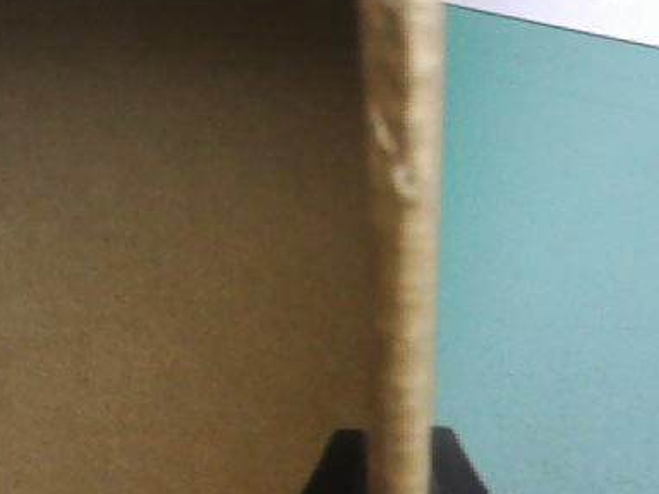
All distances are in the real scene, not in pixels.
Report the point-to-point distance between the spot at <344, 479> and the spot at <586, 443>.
Straight line: 13.8 in.
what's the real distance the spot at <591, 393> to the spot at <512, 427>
Close to 1.8 in.
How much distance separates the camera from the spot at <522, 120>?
Roughly 20.4 in.
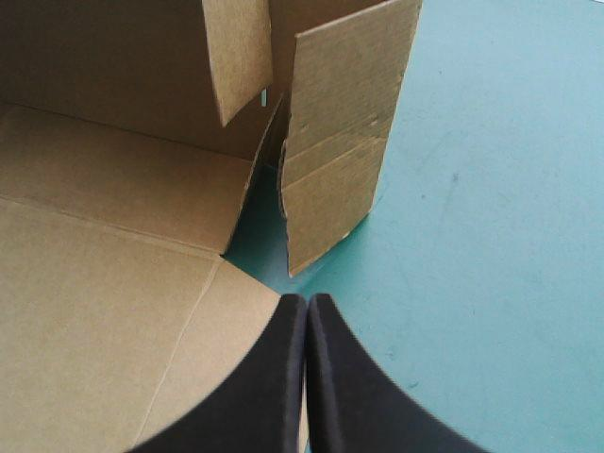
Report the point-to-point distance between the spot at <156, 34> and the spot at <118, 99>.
Straight line: 3.6 in.
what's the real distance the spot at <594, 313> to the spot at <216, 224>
Close to 11.3 in.
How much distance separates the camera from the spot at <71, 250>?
Roughly 14.1 in.
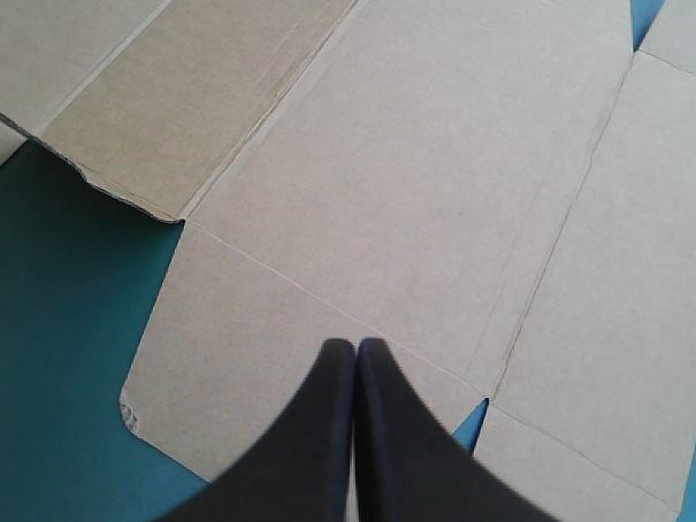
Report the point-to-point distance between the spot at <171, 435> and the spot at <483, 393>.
Straight line: 5.9 in.
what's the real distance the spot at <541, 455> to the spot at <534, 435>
Close to 0.4 in.
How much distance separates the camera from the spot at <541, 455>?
Roughly 11.1 in.
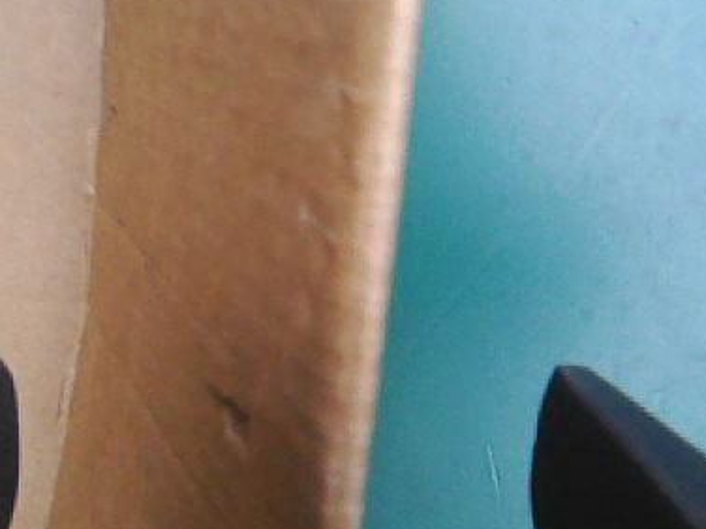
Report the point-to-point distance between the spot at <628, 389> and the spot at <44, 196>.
Straight line: 4.9 in.
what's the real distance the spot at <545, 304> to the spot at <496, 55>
Close to 2.0 in.
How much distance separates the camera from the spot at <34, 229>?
Roughly 7.5 in.
